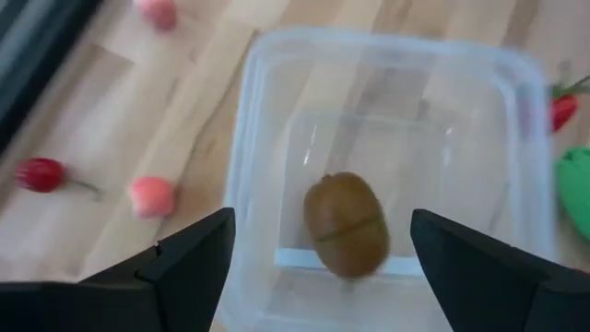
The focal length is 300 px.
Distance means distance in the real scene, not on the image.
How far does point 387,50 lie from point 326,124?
0.268 ft

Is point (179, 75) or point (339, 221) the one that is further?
point (179, 75)

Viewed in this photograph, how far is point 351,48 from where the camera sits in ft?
0.807

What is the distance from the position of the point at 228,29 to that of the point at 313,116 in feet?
0.340

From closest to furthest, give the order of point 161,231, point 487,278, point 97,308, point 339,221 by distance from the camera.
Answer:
point 97,308 < point 487,278 < point 339,221 < point 161,231

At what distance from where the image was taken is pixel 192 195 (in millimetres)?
225

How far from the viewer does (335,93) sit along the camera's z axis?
23.9 centimetres

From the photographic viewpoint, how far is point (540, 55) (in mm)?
246

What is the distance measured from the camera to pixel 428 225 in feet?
0.310

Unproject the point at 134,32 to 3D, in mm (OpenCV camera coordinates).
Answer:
(-137, -114, 247)

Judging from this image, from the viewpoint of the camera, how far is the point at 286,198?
22.5 cm

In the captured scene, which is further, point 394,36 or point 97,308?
point 394,36

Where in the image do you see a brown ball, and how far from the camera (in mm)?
(346, 224), 171 mm

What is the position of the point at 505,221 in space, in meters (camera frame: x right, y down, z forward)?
(0.157, 0.040, 0.223)

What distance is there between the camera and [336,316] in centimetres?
21.0

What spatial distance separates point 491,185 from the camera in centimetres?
22.8

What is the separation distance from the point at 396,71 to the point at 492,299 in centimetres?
20.9

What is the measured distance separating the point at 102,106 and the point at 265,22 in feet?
0.488
